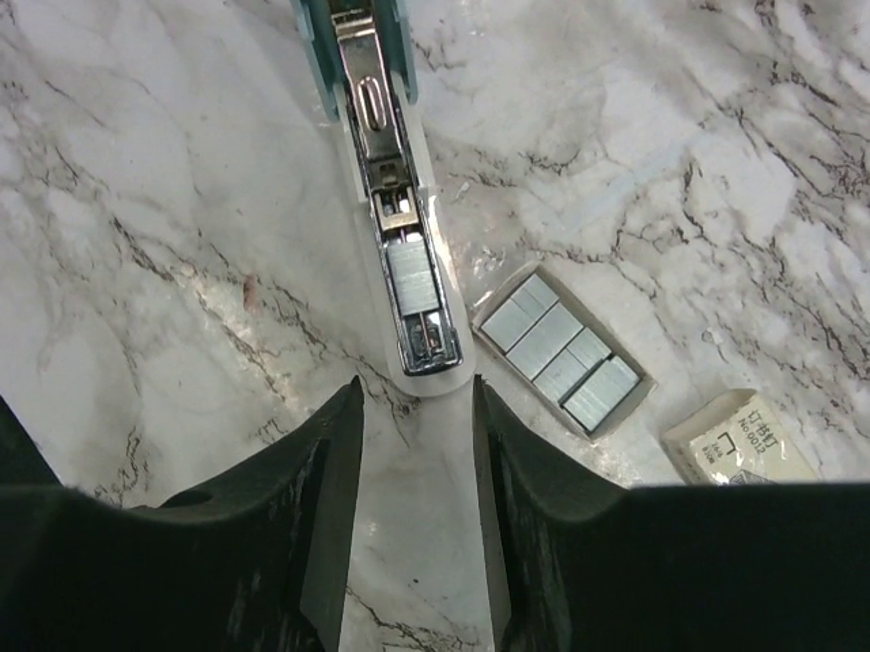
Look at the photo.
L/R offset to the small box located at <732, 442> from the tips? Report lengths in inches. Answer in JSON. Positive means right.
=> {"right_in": 3.9}
